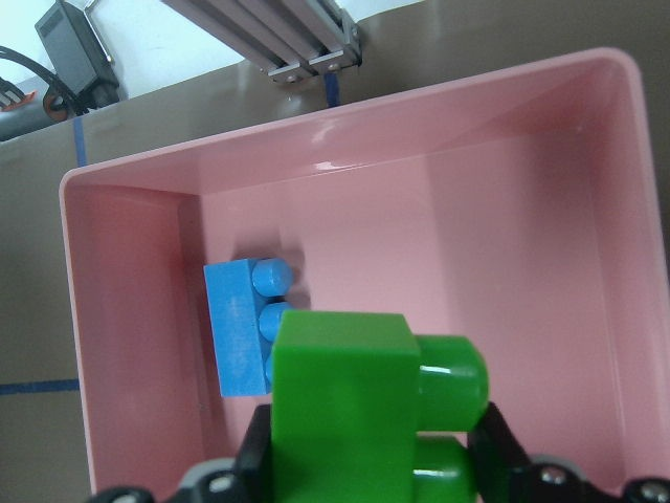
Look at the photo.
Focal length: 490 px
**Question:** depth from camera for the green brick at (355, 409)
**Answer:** I'd estimate 12.5 cm.

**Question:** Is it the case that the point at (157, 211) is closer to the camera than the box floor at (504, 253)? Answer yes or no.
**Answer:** No.

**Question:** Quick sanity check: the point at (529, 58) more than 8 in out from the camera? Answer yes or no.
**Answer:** Yes.

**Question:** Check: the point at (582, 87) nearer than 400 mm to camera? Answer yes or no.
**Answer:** Yes.

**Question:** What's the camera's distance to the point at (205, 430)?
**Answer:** Approximately 39.2 cm.

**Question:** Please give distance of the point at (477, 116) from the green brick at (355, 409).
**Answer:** Approximately 19.3 cm.

